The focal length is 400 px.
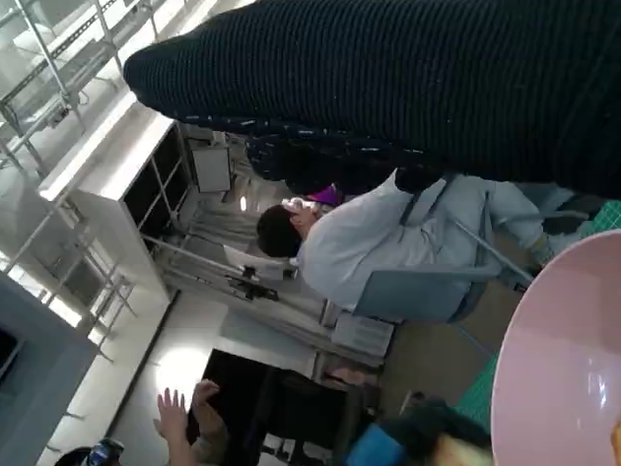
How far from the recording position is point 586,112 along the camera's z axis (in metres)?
0.069

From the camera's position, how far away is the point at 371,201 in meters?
1.001

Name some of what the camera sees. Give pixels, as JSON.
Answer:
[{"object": "seated person", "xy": [379, 244]}]

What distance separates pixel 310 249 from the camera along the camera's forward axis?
113.4 centimetres

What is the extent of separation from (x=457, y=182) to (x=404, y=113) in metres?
1.027

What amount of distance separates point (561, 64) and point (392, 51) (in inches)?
1.18

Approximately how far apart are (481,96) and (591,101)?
0.059ft

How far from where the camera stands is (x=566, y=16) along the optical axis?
68 millimetres

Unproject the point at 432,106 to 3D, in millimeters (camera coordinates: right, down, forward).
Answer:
(25, -26, 80)

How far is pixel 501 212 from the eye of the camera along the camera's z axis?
1058mm

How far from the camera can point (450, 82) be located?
78 mm

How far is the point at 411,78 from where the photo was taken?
0.080 metres

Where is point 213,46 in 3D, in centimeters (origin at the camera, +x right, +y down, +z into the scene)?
(-2.2, -4.3, 9.0)

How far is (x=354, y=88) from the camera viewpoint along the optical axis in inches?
3.28
